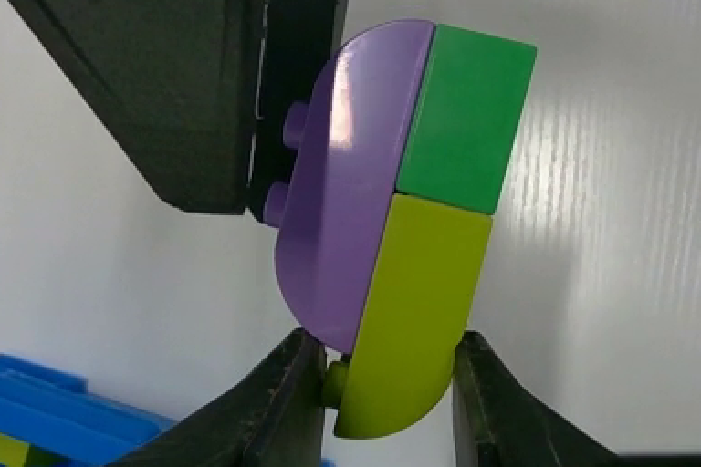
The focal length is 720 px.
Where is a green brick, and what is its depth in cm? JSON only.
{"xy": [477, 75], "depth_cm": 12.8}
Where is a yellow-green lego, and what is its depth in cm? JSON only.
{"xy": [433, 249], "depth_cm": 13.0}
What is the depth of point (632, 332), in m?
0.30
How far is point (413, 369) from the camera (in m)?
0.13
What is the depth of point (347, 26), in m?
0.33
